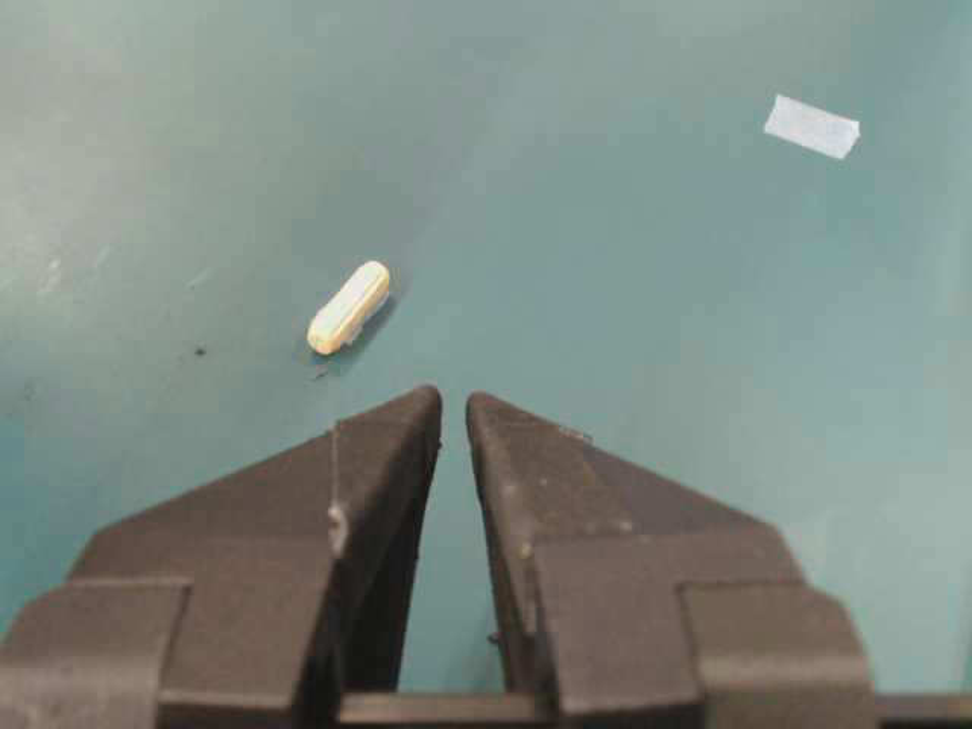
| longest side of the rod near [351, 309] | 2.7 cm |
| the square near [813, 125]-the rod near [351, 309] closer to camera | the rod |
